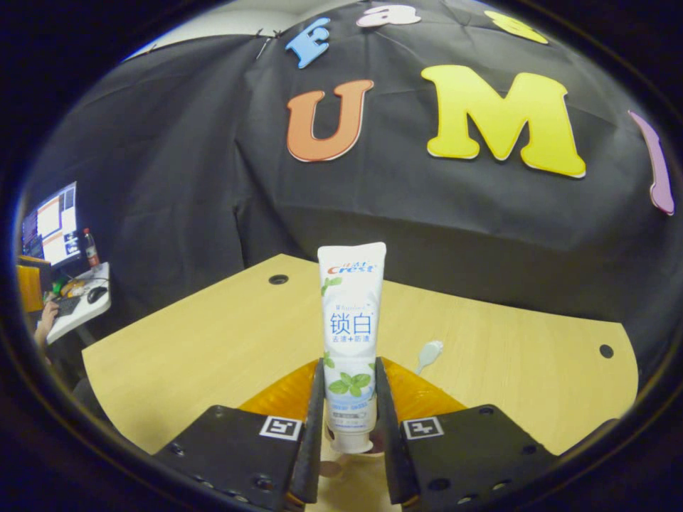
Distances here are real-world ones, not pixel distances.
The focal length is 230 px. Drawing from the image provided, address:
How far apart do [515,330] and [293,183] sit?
2.325 feet

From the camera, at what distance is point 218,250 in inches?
30.44

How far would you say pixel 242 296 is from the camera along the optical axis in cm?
49.5

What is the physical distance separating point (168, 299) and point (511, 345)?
1102 millimetres

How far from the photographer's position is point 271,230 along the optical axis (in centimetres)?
77.1

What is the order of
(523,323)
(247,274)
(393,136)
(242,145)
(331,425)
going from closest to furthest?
(331,425) < (523,323) < (393,136) < (247,274) < (242,145)

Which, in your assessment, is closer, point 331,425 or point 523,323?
point 331,425

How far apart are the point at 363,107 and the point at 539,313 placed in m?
0.702

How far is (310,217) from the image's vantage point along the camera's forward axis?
2.080 feet

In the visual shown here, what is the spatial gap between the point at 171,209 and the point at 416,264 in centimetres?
83.2

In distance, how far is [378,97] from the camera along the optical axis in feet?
1.448

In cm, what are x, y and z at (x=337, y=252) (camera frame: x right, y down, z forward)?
(-0.2, -0.3, 13.2)

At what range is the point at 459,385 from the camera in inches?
9.15

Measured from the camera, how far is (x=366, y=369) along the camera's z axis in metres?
0.111

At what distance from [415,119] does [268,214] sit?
1.868 feet

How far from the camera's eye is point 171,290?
28.66 inches

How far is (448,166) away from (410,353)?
0.419 metres

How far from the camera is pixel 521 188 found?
0.331m

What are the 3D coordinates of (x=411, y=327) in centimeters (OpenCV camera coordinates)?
(12.5, 14.6, 37.9)

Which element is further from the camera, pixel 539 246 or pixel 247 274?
pixel 247 274

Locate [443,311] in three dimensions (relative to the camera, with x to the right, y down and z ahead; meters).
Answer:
(0.205, 0.125, 0.416)

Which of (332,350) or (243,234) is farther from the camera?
(243,234)

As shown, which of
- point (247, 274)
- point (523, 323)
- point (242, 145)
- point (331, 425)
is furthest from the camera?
point (242, 145)
